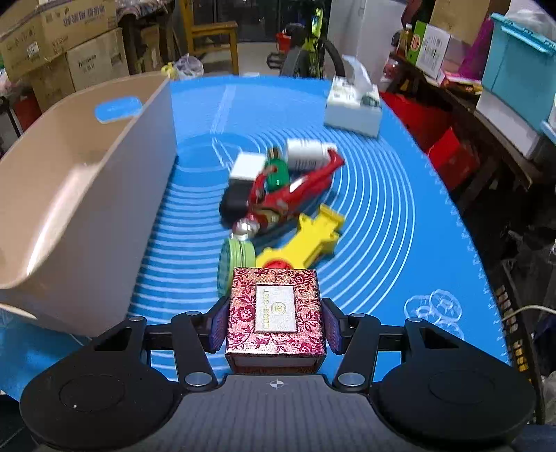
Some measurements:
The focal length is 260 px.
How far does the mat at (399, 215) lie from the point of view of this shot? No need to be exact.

It's roughly 28 cm from the lens.

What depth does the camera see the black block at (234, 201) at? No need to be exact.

Depth: 25 cm.

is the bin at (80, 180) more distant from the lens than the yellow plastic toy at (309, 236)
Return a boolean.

true

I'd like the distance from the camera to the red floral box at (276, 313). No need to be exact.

Somewhere near 12 cm.

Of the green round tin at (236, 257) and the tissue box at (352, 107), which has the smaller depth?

The green round tin, by the look of it.

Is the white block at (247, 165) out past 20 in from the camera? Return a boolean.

false

